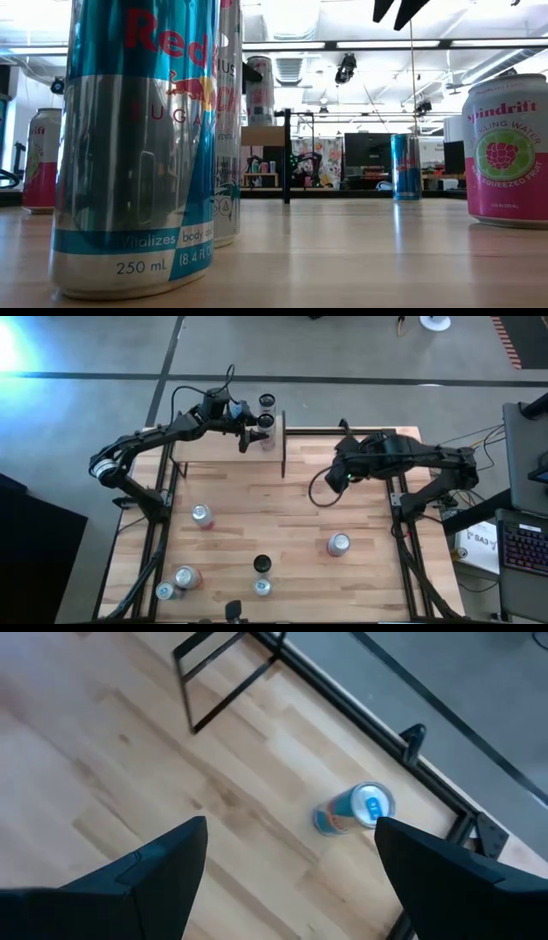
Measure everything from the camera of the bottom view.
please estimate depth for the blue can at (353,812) ~30.3 cm
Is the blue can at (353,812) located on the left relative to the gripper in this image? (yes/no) No
